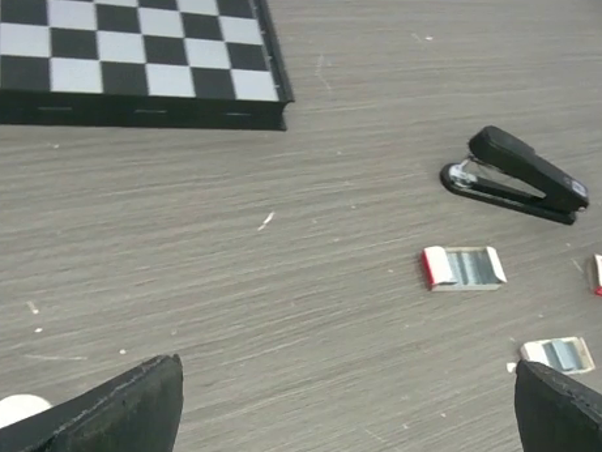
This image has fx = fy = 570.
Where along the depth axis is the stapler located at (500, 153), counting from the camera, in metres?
That's 0.515 metres.

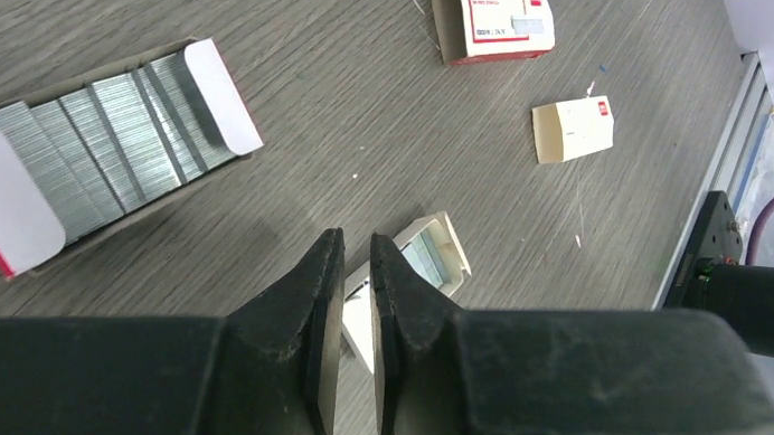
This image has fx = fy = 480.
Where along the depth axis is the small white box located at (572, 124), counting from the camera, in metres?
That's 0.254 metres.

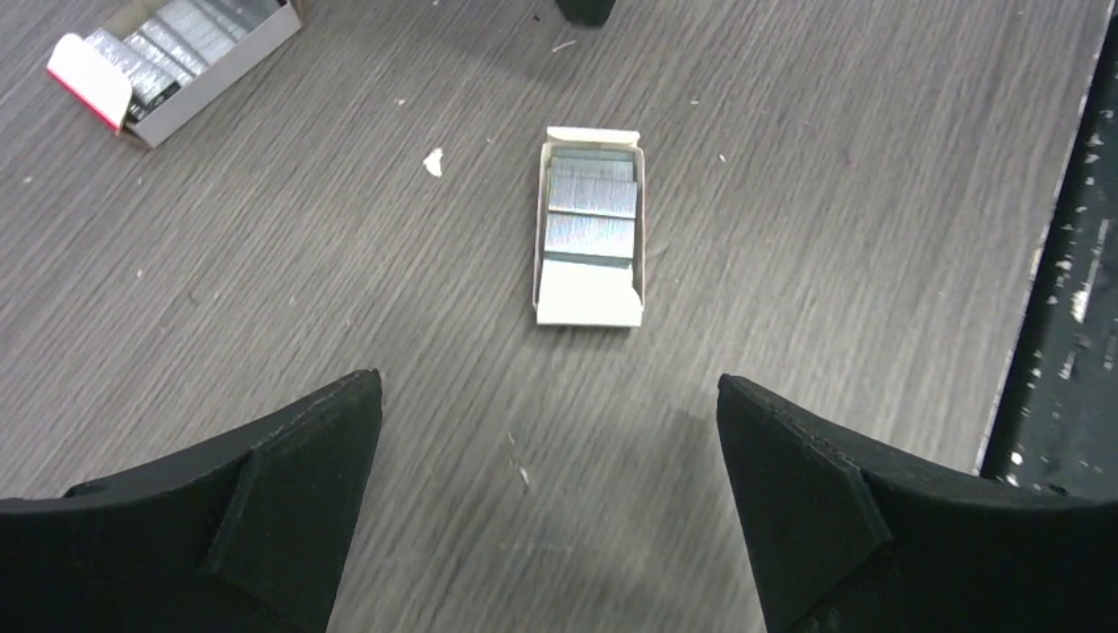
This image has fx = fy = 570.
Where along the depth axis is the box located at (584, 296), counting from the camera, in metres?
That's 0.160 metres.

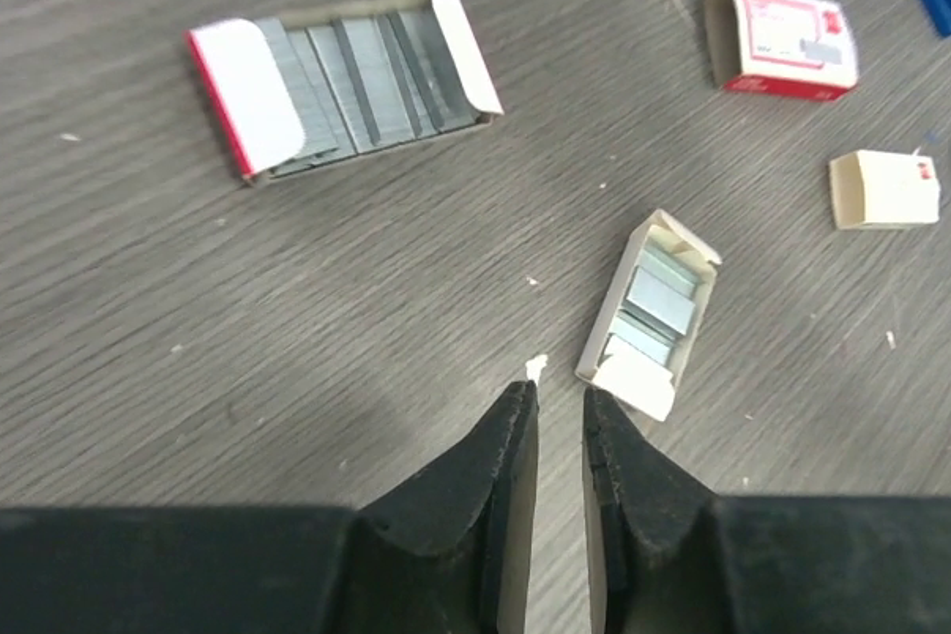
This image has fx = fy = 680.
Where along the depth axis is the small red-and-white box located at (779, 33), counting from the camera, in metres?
That's 0.264 metres.

